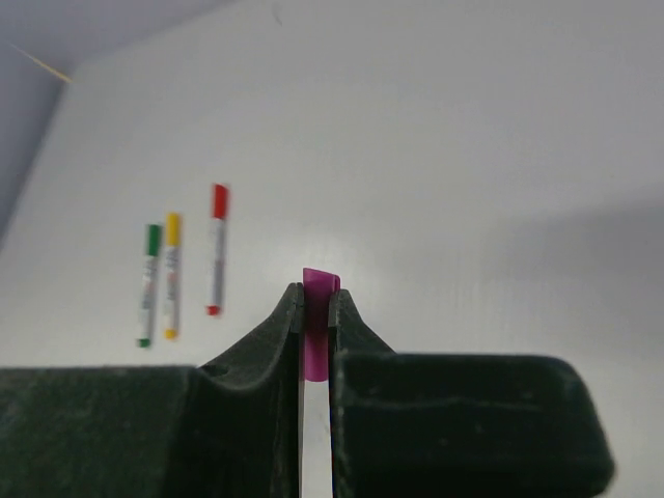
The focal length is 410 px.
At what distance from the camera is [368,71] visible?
0.397m

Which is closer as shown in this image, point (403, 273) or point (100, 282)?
point (403, 273)

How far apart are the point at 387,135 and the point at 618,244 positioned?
197mm

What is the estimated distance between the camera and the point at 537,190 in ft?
0.935

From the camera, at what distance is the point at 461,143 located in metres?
0.325

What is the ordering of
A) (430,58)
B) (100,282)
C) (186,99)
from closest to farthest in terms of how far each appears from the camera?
(430,58) → (100,282) → (186,99)

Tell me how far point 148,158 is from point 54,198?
0.209m

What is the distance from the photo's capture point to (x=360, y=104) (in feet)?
1.273

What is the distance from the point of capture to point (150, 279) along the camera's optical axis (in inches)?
17.35

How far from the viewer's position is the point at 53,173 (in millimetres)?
641

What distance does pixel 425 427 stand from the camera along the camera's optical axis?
0.101 feet

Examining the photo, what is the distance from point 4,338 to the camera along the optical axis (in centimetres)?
54.8

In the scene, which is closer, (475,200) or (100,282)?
(475,200)

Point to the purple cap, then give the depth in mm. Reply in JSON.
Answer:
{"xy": [320, 311], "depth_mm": 143}

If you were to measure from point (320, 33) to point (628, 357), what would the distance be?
0.414 m

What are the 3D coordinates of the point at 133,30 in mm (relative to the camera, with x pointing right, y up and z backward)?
(-326, 340, -636)

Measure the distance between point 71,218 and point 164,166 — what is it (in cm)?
18.4

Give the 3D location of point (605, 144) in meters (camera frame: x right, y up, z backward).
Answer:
(0.180, 0.069, -0.274)
